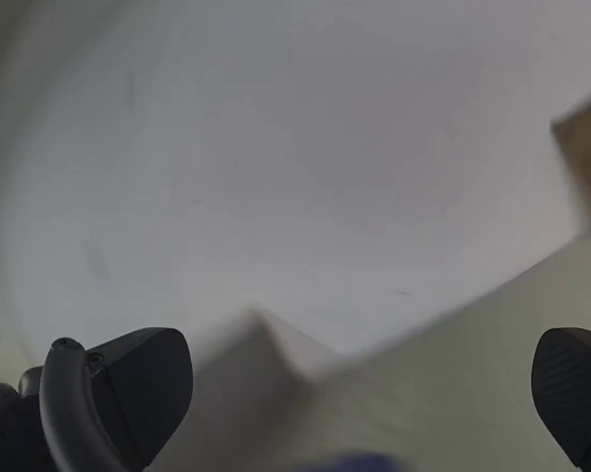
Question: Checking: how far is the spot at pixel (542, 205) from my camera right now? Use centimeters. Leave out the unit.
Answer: 96

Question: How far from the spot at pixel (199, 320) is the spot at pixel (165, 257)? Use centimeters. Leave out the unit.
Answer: 37

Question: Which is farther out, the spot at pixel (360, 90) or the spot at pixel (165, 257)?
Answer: spot at pixel (165, 257)

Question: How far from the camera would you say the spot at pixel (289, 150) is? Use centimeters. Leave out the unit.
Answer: 132

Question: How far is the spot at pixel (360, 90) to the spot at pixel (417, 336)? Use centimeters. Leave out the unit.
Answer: 105

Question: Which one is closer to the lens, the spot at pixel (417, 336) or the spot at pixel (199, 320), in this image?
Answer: spot at pixel (417, 336)

